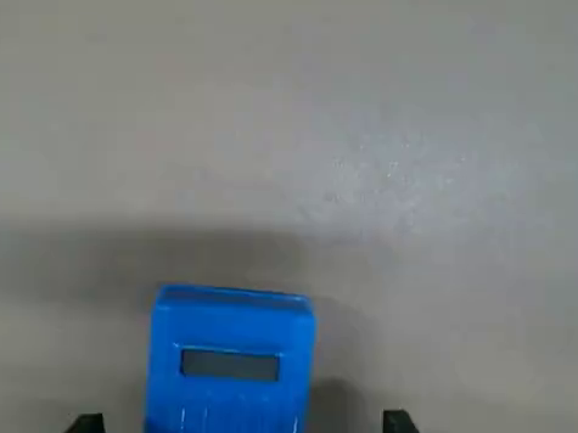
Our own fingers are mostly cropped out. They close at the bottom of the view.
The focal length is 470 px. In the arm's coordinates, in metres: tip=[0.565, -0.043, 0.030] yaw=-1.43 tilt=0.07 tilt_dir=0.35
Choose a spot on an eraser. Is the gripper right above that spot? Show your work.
Eraser: at (226, 414)
Going straight down, the gripper lands at: (248, 415)
Gap right in the image ~ -0.007 m
Gap up in the image ~ 0.004 m
Image right, in the arm's axes = (cos(yaw), sin(yaw)) = (cos(-1.43), sin(-1.43)) = (0.140, -0.990)
Image up, in the arm's axes = (-sin(yaw), cos(yaw)) = (0.990, 0.140)
Move = gap right * image right + gap up * image up = -0.007 * (0.140, -0.990) + 0.004 * (0.990, 0.140) = (0.003, 0.007) m
Goal = tip + move = (0.565, -0.043) + (0.003, 0.007) = (0.568, -0.036) m
Length of the move = sqrt(0.003**2 + 0.007**2) = 0.008 m
Lined up (within 0.02 m)? 0.008 < 0.02, so yes
